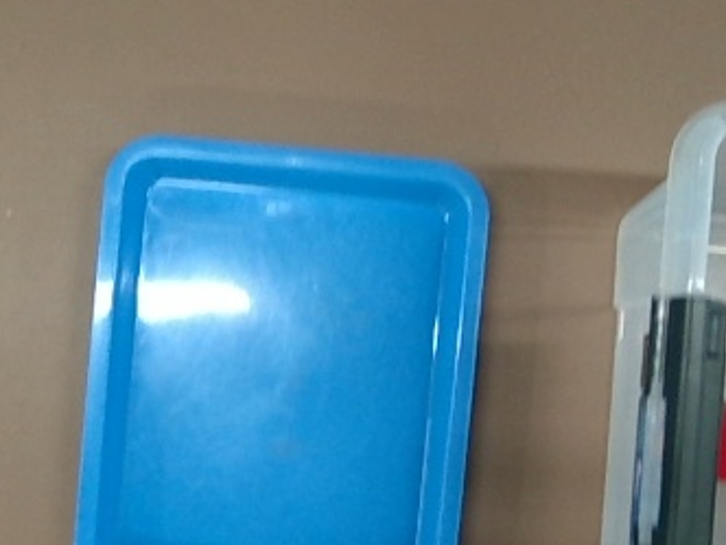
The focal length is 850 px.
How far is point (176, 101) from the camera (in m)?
0.602
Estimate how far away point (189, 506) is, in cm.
61.2
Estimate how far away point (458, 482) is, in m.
0.589
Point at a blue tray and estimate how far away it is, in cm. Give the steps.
Position in the image: (287, 316)
Opposite edges: (89, 371), (468, 406)
Size in the image = sqrt((468 - 89)**2 + (406 - 371)**2) = 381 px
Real size ~ 26.2 cm
Distance from the camera = focal length * real size / size in the image = 850 * 26.2 / 381 = 58.5 cm
